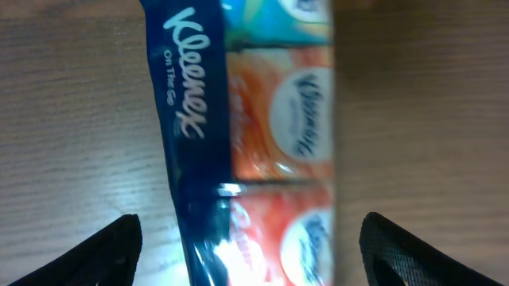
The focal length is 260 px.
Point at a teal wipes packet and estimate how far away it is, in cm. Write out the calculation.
Position in the image: (266, 22)
Opposite edges: (225, 23), (330, 20)
Size in the image = √((330 - 225)² + (23 - 20)²) = 105 px
Real size ≈ 3.8 cm
Depth = focal length × real size / size in the image = 260 × 3.8 / 105 = 9.4 cm
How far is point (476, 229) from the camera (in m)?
0.174
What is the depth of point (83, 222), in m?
0.166
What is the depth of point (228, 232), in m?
0.103
